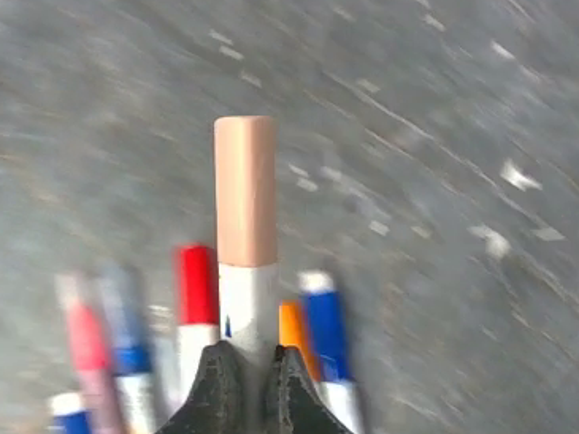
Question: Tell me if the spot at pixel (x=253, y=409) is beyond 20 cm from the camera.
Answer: No.

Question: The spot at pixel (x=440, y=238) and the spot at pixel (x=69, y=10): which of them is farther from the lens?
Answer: The spot at pixel (x=69, y=10).

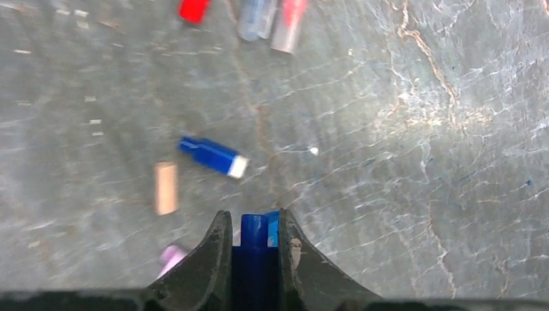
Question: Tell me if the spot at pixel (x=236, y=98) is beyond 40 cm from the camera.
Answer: No.

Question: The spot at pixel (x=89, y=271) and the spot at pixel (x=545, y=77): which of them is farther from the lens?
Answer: The spot at pixel (x=89, y=271).

